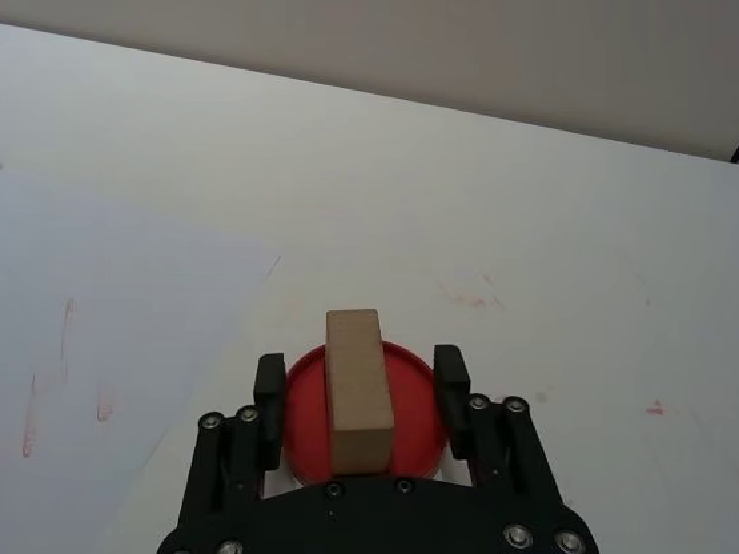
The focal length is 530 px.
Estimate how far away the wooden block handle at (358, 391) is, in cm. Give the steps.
True span ~ 1.7 cm
Edges: (328, 393), (389, 390)
Span in the image = sqrt((389 - 328)**2 + (393 - 390)**2) = 61 px
Depth = focal length * true span / span in the image = 530 * 1.7 / 61 = 14.8 cm
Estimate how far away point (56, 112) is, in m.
0.363
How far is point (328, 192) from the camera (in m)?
0.308
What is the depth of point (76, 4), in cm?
45.7
